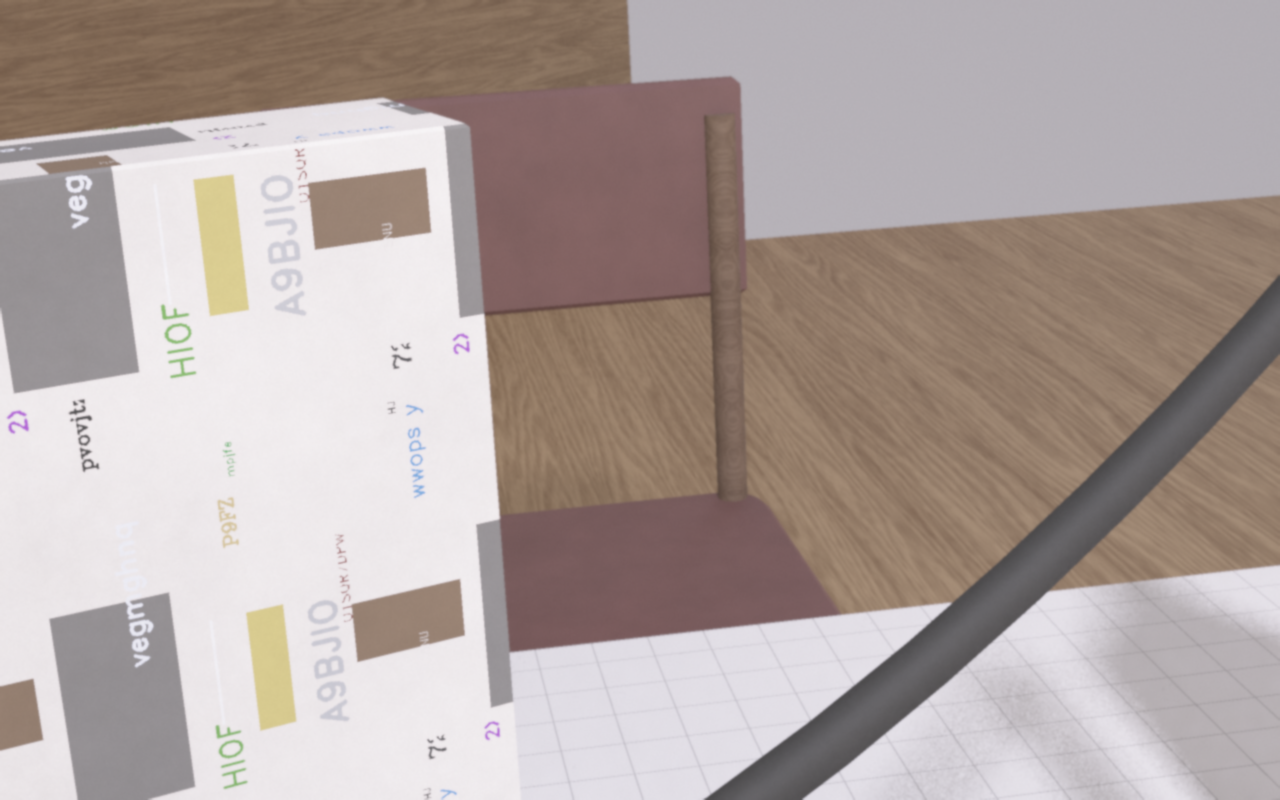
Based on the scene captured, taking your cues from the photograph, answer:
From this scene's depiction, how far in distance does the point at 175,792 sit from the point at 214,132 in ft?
0.477

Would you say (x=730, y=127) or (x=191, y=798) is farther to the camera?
(x=730, y=127)

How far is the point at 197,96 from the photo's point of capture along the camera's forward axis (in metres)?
4.419

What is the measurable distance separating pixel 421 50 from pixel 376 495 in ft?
15.605

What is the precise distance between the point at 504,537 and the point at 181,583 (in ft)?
4.152

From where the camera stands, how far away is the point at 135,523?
15.16 inches

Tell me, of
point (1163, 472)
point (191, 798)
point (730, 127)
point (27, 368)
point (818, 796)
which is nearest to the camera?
point (1163, 472)

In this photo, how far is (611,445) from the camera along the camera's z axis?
130.79 inches

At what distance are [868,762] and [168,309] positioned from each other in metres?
0.410

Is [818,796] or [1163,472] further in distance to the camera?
[818,796]

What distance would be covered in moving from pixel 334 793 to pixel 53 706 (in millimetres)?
69

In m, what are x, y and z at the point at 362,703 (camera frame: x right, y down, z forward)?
(-0.063, 0.069, 0.420)

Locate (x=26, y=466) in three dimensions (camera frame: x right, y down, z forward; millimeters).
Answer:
(-124, 13, 372)

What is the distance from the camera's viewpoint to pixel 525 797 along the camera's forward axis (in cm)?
69.4

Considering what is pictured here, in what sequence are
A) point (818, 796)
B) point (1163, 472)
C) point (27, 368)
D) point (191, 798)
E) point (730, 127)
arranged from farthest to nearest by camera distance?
point (730, 127) → point (818, 796) → point (191, 798) → point (27, 368) → point (1163, 472)

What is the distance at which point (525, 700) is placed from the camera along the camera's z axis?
2.531 ft

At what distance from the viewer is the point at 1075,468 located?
3090 mm

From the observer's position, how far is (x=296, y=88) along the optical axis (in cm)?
467.6

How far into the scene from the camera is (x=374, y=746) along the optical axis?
1.391 feet

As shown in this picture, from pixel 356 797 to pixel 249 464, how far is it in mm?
86

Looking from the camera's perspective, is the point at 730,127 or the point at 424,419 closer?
the point at 424,419

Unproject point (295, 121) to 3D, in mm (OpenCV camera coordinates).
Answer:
(-77, -63, 413)

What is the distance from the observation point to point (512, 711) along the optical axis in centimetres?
43.9
